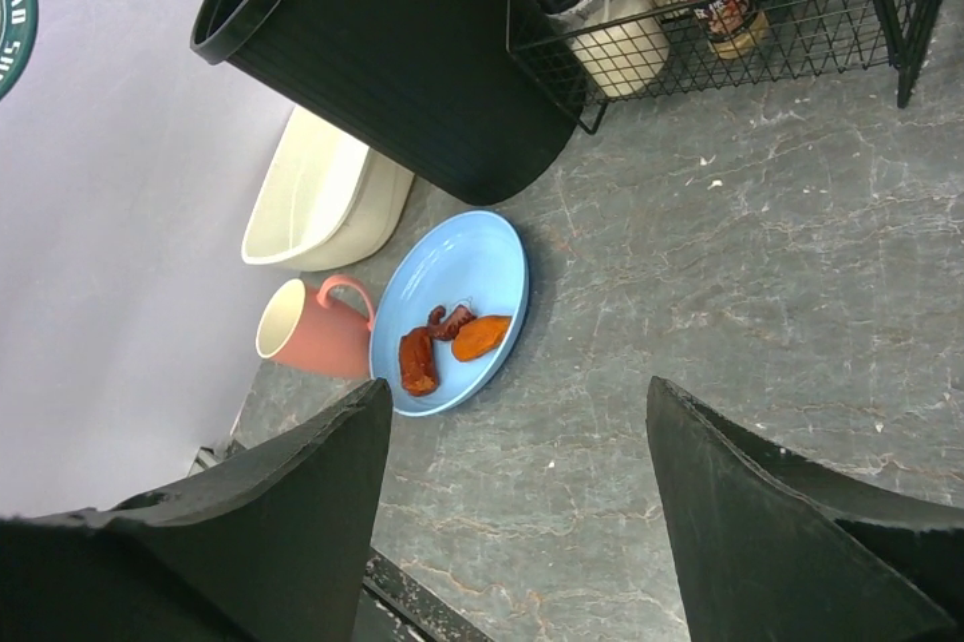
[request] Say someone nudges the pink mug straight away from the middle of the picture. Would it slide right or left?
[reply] left
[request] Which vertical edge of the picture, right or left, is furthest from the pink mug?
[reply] right
